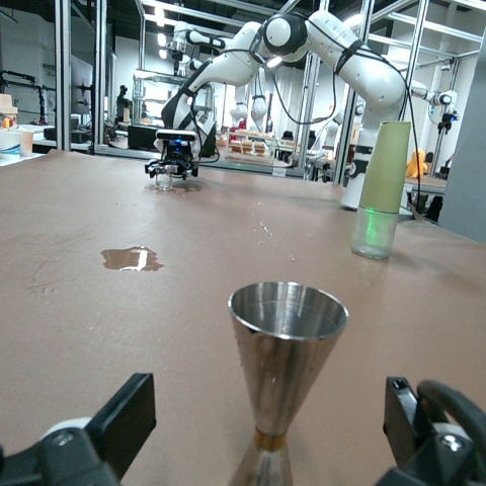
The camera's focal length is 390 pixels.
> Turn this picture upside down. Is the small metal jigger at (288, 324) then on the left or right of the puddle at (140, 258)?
Left.
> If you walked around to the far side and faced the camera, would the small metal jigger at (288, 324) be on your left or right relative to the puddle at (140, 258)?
Left.
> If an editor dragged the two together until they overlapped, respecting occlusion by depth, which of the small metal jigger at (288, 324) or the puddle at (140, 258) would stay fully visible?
The small metal jigger.
